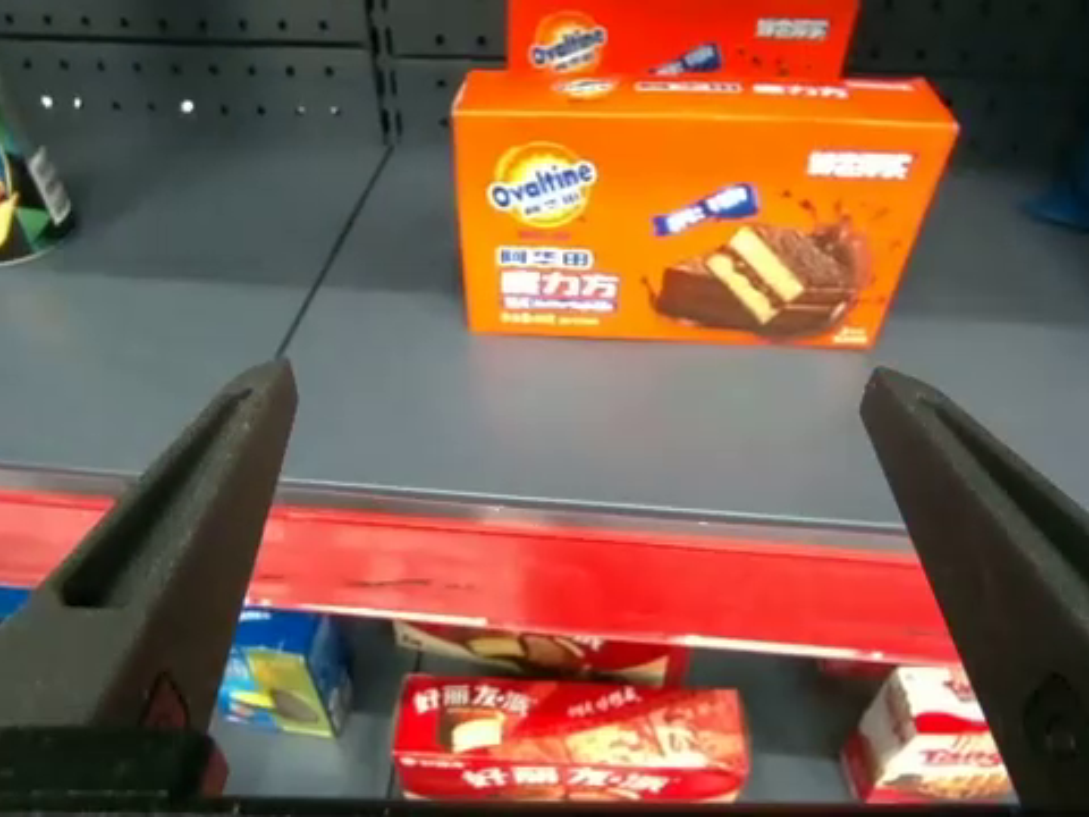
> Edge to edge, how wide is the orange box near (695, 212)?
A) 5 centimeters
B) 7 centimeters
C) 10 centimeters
C) 10 centimeters
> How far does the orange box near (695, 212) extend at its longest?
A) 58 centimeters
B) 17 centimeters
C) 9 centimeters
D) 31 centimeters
B) 17 centimeters
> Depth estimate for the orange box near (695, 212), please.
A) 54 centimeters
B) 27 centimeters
B) 27 centimeters
